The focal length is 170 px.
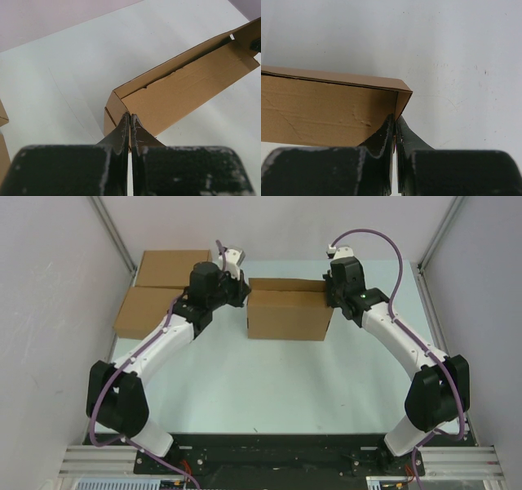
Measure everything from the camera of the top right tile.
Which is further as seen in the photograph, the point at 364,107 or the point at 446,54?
the point at 446,54

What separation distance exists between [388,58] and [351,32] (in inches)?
3.83

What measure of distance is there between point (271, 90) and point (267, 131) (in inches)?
1.61

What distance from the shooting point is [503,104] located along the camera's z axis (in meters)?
0.35

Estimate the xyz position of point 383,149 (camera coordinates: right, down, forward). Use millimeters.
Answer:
(-4, 23, 76)

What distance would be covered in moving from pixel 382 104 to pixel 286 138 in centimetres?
10.0

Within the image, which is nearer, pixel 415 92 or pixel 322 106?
pixel 322 106

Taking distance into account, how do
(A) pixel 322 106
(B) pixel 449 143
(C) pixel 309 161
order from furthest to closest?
(B) pixel 449 143 → (A) pixel 322 106 → (C) pixel 309 161

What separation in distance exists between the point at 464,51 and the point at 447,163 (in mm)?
378

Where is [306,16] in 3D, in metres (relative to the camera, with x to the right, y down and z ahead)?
(-0.181, -0.173, 0.361)

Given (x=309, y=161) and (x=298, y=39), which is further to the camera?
(x=298, y=39)

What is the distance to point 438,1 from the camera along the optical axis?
369 mm

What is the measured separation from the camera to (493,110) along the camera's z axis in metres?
0.35

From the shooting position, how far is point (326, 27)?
360mm

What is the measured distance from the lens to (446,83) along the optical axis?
1.168 ft

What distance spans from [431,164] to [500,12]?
0.46 meters

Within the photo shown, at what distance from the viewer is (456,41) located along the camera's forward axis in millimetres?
363

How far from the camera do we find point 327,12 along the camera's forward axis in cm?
36.3

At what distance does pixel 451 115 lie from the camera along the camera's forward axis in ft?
1.15

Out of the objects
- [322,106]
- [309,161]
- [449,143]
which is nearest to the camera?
[309,161]

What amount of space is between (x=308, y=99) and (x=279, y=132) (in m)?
0.04

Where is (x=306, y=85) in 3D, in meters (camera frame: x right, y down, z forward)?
(-0.082, -0.013, 0.166)

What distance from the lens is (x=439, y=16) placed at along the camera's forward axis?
14.44 inches
